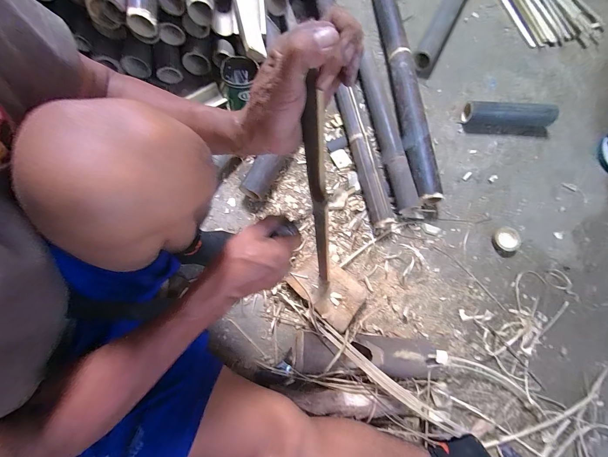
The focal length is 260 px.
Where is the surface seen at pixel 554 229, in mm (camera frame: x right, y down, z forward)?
(652, 2, 691)

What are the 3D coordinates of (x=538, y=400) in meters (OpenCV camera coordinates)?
(0.519, 0.379, 0.586)

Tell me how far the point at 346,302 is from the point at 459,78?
2.518 feet

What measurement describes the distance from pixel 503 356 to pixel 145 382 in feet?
2.380

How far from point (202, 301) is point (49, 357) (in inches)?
6.15

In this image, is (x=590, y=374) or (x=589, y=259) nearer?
(x=590, y=374)

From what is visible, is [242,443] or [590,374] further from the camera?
[590,374]

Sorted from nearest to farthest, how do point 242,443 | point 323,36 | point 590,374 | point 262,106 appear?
point 323,36, point 262,106, point 242,443, point 590,374

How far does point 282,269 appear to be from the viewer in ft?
1.051

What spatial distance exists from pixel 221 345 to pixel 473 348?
58.2 cm

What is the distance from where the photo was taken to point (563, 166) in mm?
742

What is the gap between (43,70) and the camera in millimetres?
228

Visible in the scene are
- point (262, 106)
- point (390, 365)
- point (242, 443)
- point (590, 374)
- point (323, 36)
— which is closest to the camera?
point (323, 36)

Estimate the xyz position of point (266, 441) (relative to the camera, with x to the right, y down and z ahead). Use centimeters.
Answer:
(-5.5, 31.1, 38.8)

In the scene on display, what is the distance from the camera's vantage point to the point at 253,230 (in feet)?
1.053

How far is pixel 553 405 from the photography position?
1.923 ft

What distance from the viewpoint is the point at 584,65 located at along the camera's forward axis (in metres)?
0.835

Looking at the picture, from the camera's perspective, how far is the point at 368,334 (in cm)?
61.7

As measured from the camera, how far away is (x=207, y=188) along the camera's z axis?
0.749 feet

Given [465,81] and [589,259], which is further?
[465,81]

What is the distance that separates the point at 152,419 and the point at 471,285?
2.307 feet

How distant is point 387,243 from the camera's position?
682 millimetres

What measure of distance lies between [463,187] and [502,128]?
0.715ft
